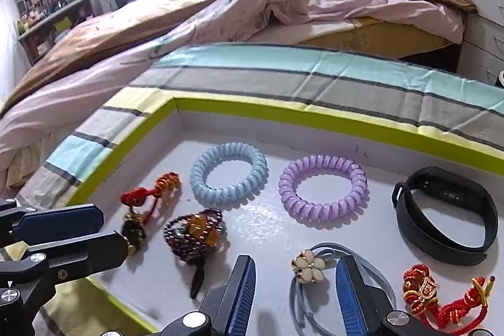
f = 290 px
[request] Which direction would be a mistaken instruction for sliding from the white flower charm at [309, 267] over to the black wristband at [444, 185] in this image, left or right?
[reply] Left
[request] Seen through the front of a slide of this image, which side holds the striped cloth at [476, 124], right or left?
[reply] Right
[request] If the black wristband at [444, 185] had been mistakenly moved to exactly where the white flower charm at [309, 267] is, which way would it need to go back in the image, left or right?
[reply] Right
